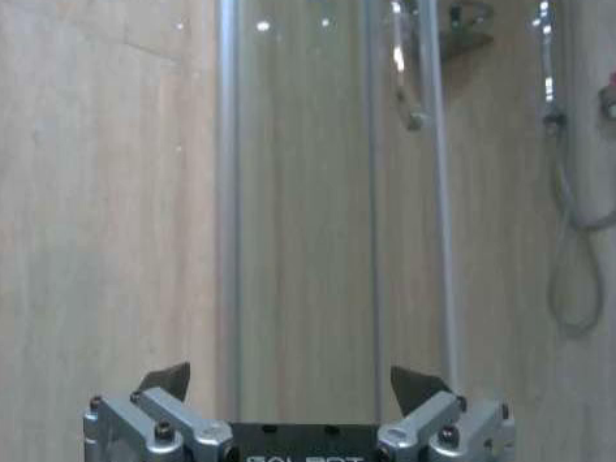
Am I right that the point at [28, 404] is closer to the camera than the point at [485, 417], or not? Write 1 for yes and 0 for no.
0
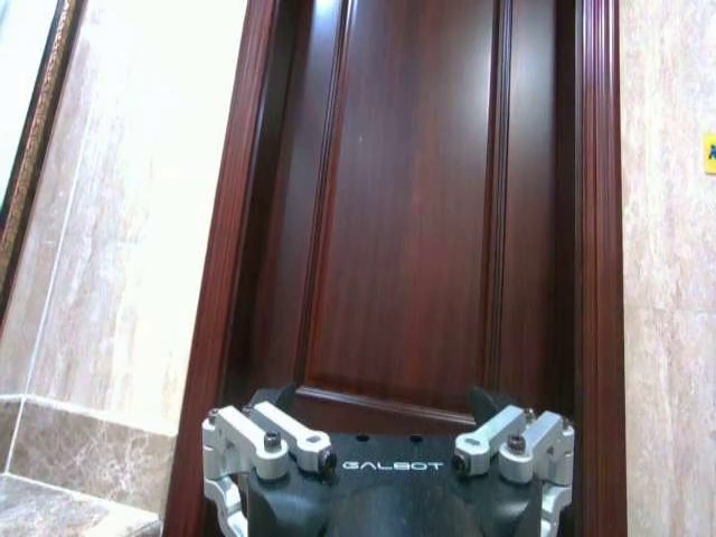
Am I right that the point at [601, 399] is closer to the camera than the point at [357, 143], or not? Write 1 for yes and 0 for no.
1
